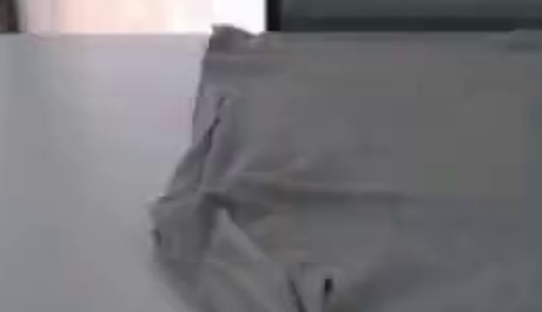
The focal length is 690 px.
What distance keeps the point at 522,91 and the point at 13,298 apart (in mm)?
370

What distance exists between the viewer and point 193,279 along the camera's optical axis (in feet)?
0.876

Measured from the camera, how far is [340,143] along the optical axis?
39.4 centimetres

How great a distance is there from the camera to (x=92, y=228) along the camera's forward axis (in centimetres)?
30.6

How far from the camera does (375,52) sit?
58.0 cm

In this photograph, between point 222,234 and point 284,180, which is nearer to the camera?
point 222,234

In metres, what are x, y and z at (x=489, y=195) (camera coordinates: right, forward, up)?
(0.107, 0.337, -0.020)

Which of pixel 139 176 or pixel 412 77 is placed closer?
pixel 139 176

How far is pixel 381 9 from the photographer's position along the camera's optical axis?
1.154 meters

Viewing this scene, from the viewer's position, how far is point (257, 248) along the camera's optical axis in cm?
28.2

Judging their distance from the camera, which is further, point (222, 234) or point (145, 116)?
point (145, 116)

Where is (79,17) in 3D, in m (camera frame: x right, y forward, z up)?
(-0.504, 1.804, 0.363)

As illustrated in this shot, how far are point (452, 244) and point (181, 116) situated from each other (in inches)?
8.26

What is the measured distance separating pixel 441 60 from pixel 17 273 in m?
0.391

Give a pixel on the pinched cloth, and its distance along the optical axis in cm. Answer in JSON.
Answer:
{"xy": [280, 286], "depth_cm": 25.6}

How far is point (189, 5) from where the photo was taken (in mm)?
1766

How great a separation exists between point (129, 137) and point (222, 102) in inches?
3.06

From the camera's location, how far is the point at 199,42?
1.993 feet
